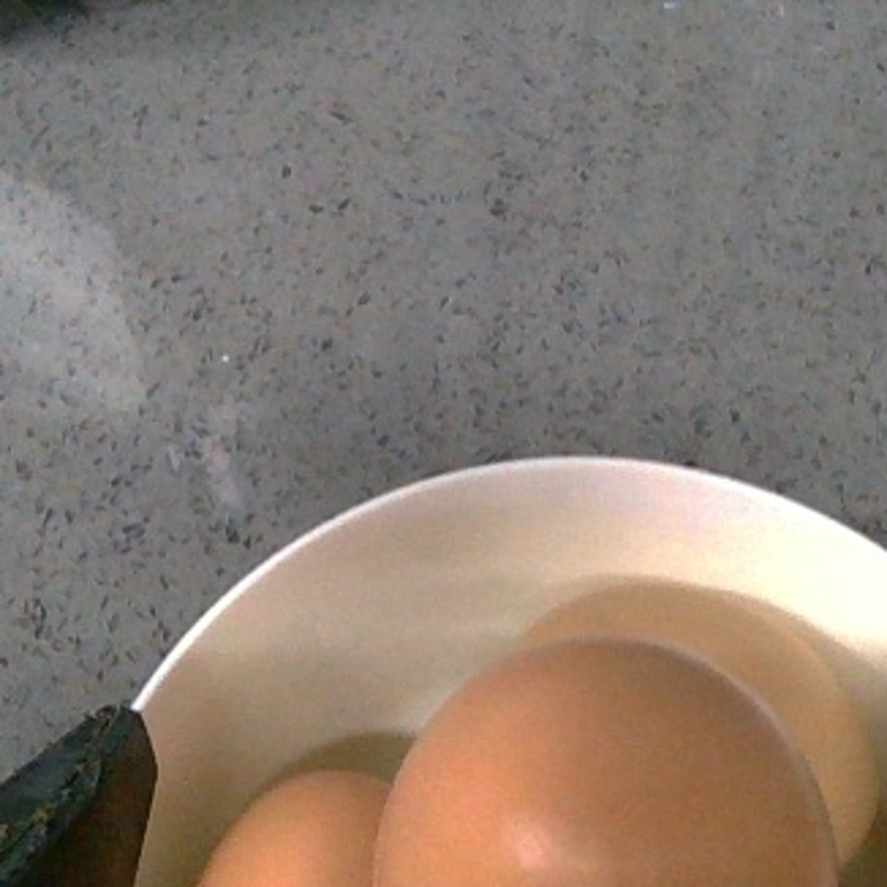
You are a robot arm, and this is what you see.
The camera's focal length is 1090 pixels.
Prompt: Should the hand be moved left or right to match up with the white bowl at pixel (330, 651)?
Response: Left, that's it.

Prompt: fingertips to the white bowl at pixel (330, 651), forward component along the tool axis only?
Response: Estimated 1.5 in.

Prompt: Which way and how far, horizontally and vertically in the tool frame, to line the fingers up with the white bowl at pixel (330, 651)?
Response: Move the gripper 1.1 in left and 0.8 in down.

